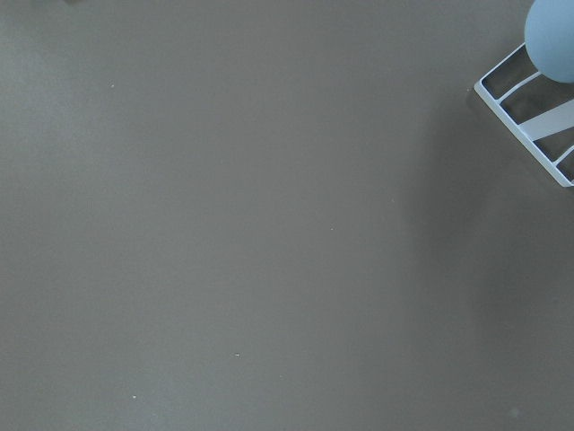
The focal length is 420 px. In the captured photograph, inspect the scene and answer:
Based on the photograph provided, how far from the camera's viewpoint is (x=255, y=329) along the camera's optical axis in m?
0.404

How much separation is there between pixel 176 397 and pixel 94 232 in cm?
18.1

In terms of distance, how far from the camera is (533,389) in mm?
391

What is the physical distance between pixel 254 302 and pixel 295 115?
186 millimetres

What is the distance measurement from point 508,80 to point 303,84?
0.644 feet

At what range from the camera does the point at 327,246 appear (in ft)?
1.323

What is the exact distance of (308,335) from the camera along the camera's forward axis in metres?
0.401

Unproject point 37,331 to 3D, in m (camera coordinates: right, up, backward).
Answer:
(-0.248, -0.113, -0.413)

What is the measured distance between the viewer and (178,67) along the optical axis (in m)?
0.414

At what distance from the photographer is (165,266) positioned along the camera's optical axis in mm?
409

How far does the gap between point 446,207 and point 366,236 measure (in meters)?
0.081

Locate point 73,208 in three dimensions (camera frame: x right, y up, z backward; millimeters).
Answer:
(-213, 9, -415)

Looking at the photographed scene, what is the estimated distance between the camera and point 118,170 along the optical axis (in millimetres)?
414

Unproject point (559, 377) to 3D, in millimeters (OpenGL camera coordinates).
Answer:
(256, -150, -391)

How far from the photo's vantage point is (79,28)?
42.0 centimetres

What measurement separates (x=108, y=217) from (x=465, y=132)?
35.9 cm

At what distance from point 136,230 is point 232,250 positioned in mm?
97

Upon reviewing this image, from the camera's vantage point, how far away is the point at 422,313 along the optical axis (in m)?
0.398
